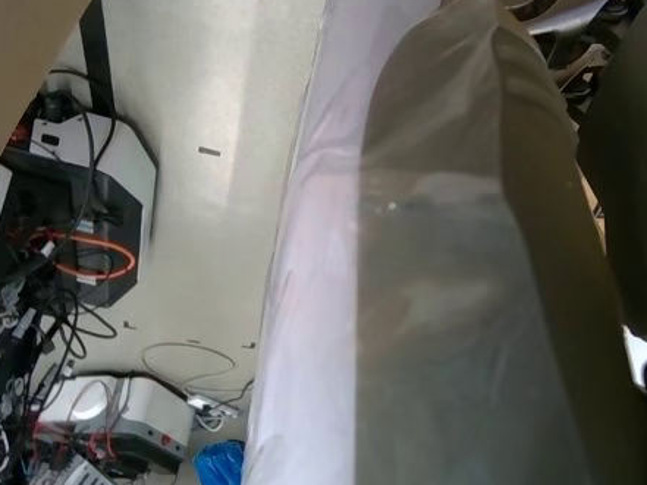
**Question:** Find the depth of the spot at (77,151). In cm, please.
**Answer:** 97.7 cm

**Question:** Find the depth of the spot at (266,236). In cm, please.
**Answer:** 137.9 cm

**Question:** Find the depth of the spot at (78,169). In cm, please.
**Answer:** 97.3 cm

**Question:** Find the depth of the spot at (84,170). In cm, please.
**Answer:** 97.7 cm

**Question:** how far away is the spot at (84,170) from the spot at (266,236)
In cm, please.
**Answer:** 49.3 cm

